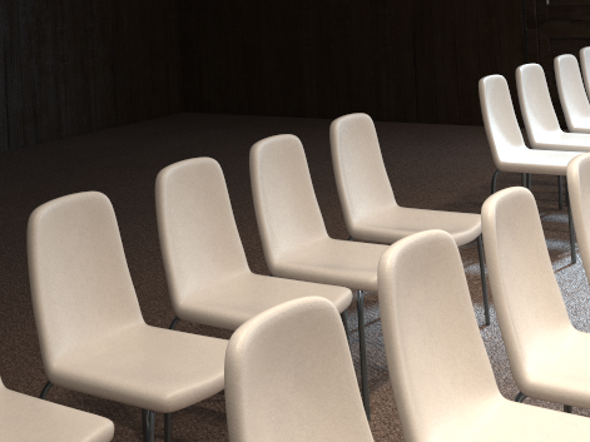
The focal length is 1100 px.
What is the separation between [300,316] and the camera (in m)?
2.27

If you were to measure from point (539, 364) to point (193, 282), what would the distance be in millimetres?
1201

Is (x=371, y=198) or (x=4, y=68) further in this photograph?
(x=4, y=68)

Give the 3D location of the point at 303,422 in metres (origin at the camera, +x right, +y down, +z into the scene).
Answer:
(0.01, 0.38, 2.31)

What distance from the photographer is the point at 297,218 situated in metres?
4.42

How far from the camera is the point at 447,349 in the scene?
9.34 feet

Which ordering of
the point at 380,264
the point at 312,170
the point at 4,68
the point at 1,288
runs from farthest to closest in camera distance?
the point at 4,68, the point at 312,170, the point at 1,288, the point at 380,264

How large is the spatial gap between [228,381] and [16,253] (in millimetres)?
4499

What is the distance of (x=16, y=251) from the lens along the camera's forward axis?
6393 millimetres

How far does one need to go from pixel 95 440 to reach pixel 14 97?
300 inches

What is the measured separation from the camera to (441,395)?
279 centimetres

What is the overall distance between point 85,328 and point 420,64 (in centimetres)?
759

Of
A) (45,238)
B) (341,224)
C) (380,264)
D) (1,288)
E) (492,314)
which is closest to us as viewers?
(380,264)

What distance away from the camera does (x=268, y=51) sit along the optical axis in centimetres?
1138

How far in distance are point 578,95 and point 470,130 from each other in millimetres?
2849

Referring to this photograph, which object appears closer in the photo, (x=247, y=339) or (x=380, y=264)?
(x=247, y=339)

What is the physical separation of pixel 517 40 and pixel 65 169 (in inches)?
164

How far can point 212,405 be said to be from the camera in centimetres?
419

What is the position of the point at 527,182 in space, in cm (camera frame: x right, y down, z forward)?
(132, -24, 656)

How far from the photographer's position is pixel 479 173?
820 centimetres

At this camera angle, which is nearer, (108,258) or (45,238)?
(45,238)

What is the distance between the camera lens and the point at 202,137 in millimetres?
10320

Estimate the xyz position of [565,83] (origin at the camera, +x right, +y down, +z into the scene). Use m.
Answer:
(1.71, -0.87, 7.19)
